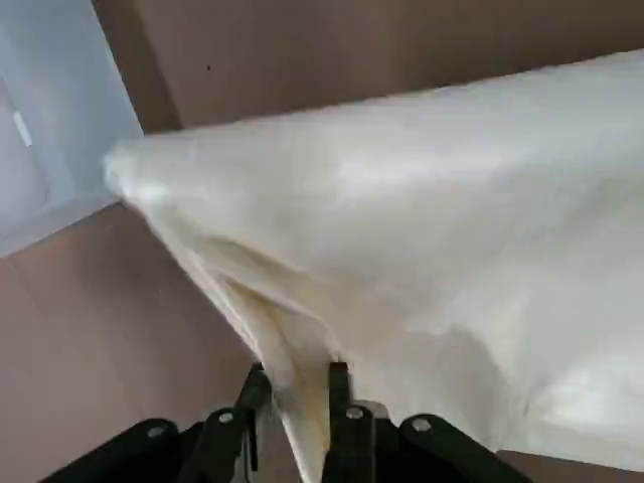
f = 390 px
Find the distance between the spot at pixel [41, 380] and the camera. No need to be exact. Around 52 centimeters.
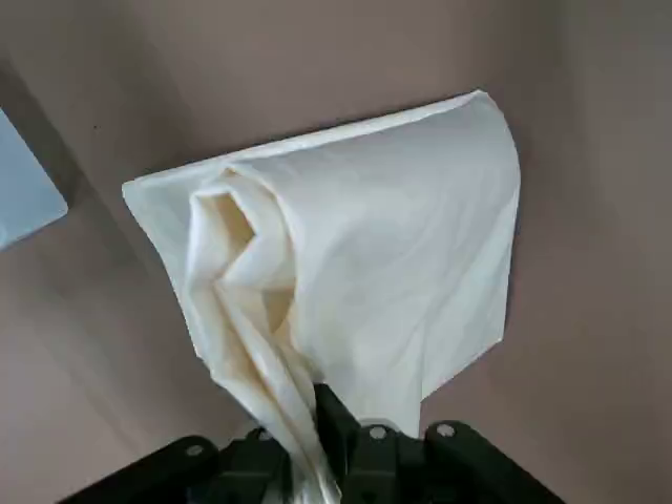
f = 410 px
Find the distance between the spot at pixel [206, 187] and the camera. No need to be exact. Around 15 centimeters.
